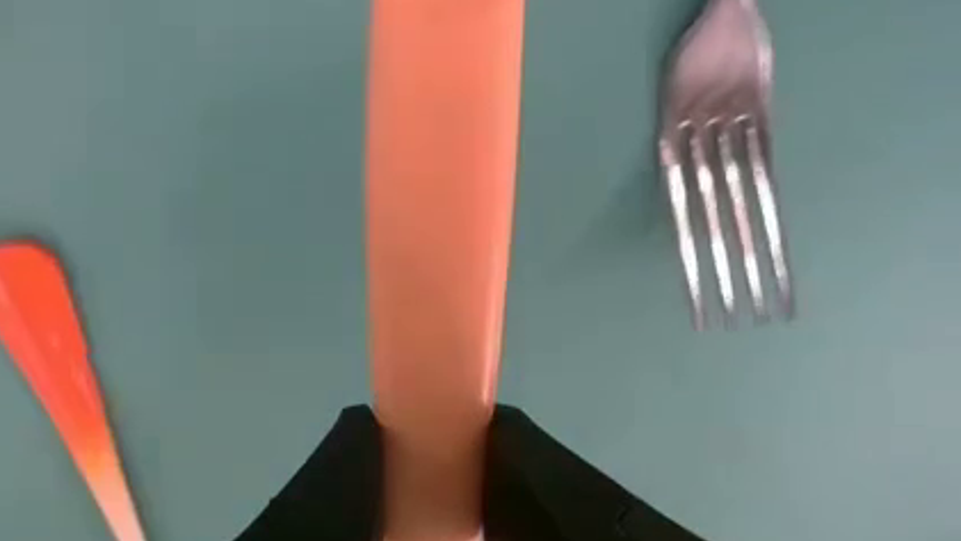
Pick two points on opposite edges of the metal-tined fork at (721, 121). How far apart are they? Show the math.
Real size ≈ 2.5 cm
Opposite edges: (662, 126), (769, 117)
Apparent size = √((769 - 662)² + (126 - 117)²) = 107 px
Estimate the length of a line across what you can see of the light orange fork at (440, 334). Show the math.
Real size ≈ 1.6 cm
Opposite edges: (370, 331), (500, 337)
Apparent size = √((500 - 370)² + (337 - 331)²) = 130 px
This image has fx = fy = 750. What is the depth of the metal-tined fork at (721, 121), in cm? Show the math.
Depth = focal length · real size / apparent size = 750 · 2.5 / 107 = 17.5 cm
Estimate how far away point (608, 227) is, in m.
0.171
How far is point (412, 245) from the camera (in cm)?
8.6
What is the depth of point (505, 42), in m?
0.078
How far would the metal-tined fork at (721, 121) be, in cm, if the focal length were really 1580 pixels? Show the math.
Depth = focal length · real size / apparent size = 1580 · 2.5 / 107 = 36.9 cm
